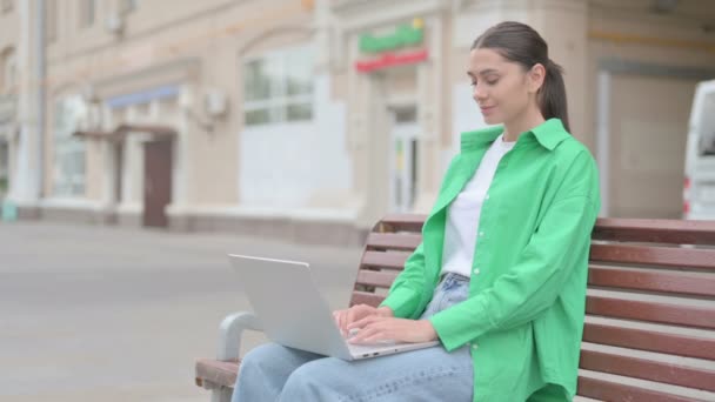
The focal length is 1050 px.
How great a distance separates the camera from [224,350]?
371cm

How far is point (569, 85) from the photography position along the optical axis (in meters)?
15.9

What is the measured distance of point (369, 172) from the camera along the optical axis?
18.3 metres

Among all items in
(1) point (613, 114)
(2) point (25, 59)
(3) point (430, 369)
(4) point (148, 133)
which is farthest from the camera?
(2) point (25, 59)

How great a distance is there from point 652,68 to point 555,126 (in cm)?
1497

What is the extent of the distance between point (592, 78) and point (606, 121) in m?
0.72

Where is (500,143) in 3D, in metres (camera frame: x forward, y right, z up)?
(3.21, 0.44, 0.17)

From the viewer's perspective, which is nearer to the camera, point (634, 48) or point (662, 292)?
point (662, 292)

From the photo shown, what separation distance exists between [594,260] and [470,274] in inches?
15.6

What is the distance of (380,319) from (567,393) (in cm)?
55

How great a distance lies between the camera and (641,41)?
56.2ft

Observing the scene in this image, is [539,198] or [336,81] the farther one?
[336,81]

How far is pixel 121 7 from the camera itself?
28969mm

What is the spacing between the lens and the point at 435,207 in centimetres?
324

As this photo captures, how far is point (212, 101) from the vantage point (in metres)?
23.1

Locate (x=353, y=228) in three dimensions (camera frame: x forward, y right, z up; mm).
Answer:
(18219, -71, -480)

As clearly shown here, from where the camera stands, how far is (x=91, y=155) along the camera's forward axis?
3116cm

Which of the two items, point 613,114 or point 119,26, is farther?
point 119,26

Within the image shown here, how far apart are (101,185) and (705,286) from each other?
94.9ft

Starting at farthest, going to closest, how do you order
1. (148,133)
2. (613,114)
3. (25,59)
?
(25,59) > (148,133) > (613,114)

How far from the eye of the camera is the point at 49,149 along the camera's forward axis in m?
34.9

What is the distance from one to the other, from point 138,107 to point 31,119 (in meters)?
8.27

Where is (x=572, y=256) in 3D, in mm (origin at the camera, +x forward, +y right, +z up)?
(2811, 575, -150)
